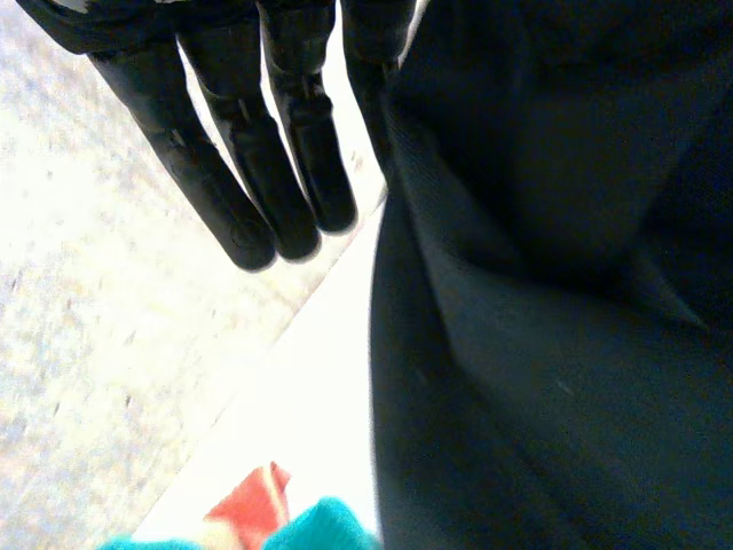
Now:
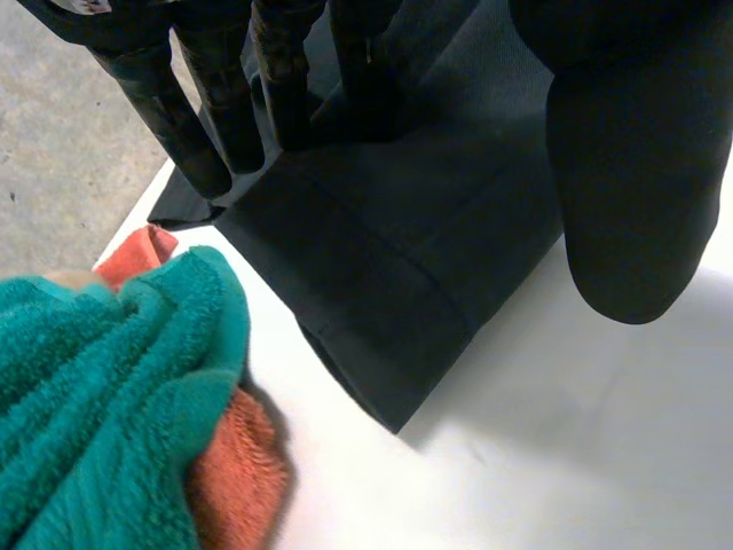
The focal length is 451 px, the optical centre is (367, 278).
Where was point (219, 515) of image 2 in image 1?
out of view
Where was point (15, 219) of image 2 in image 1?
[125, 421]
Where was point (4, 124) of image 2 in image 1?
[135, 337]
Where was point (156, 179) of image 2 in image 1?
[252, 379]
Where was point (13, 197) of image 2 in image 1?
[128, 401]
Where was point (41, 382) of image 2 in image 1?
out of view
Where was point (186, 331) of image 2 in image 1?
out of view
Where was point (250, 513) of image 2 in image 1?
out of view
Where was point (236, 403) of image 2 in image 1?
out of view
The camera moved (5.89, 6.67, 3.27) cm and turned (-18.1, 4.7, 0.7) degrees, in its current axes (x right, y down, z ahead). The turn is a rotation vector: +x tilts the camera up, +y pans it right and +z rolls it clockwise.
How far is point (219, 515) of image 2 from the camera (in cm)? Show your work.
In image 1: out of view, so can't triangulate
Depth by eye ≈ 14.3 cm
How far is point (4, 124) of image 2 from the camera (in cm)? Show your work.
In image 1: (135, 337)
Lens distortion: small
Without the rotation = (135, 337) rotated by (18.1, -4.7, -0.7) degrees = (84, 196)
Disparity in x = 84 − 4 = 80 px
Pixels from centre = 84 − 367 = -283 px
Depth = (focal length × move right − pixels from centre × move ahead) ÷ disparity = (451 × 5.89 − (-283) × 3.27) ÷ 80 = (2656.39 − (-925.41)) ÷ 80 = 3581.8 ÷ 80 = 44.8 cm
